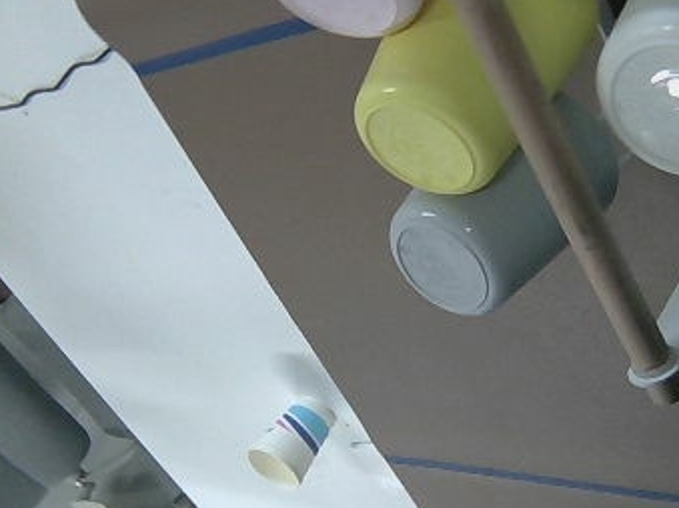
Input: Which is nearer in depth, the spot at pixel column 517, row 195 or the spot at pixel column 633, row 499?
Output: The spot at pixel column 517, row 195, I think.
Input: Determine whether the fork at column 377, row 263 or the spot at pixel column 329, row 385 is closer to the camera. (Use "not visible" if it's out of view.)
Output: not visible
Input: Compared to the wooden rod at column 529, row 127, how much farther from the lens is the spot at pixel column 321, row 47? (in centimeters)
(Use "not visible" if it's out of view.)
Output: Around 28.3 cm, I think.
